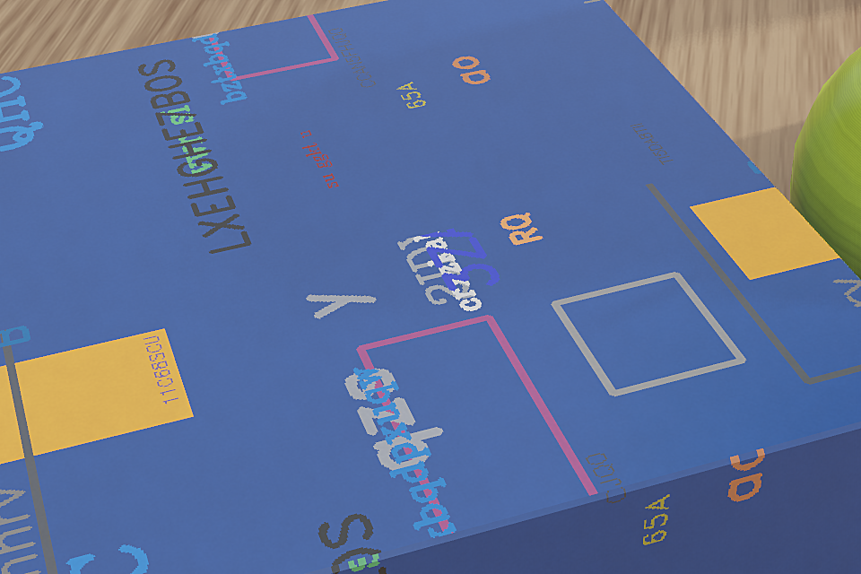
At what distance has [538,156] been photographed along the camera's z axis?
346mm

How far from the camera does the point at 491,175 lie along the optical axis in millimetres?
341

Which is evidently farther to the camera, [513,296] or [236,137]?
[236,137]

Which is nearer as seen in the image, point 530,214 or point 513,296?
point 513,296

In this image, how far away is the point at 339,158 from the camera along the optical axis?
0.348m

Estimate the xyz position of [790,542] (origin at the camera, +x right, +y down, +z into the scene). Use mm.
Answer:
(65, 46, 290)

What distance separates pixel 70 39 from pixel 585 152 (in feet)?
0.722

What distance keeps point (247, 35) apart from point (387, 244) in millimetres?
95

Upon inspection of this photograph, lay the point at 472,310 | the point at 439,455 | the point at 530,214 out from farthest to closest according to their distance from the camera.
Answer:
1. the point at 530,214
2. the point at 472,310
3. the point at 439,455

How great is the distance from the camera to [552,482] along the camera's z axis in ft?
0.880

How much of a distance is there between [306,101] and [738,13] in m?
0.188

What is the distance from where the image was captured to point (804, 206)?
349 mm

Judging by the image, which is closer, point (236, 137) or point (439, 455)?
point (439, 455)

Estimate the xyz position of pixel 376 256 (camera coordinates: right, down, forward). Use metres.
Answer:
(-0.011, -0.006, 0.320)

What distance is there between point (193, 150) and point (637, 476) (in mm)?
136

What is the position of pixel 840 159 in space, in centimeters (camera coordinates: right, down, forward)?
(8.6, -2.7, 33.6)

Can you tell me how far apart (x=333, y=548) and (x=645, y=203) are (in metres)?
0.111

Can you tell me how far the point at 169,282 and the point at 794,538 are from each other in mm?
128

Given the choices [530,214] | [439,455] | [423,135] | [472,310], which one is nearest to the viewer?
[439,455]

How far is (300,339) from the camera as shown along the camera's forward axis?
0.984 ft

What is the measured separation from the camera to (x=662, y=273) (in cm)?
31.2

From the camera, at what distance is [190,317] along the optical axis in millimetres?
306

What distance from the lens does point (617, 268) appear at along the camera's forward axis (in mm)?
314
